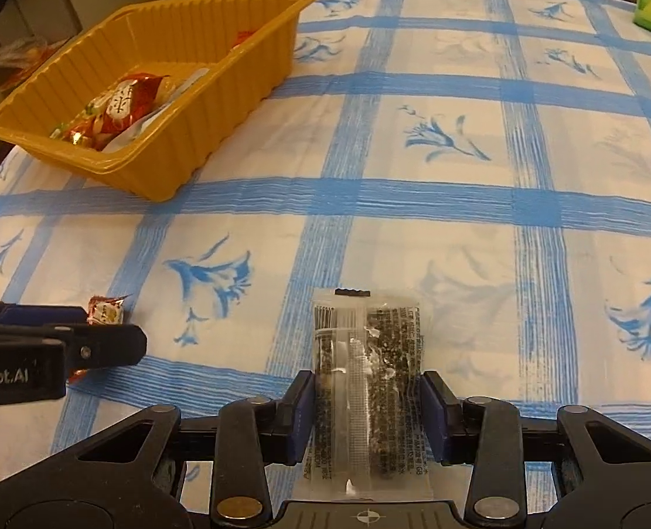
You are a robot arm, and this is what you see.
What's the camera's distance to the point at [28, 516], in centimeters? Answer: Depth: 4.7 cm.
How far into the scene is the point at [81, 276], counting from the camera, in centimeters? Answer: Approximately 25.0 cm.
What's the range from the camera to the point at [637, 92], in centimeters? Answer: The camera is 25.9 cm from the point at [637, 92].
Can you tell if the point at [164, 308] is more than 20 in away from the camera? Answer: nope
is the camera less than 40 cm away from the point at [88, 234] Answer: yep
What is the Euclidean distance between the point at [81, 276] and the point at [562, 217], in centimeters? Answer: Around 28.6 cm.
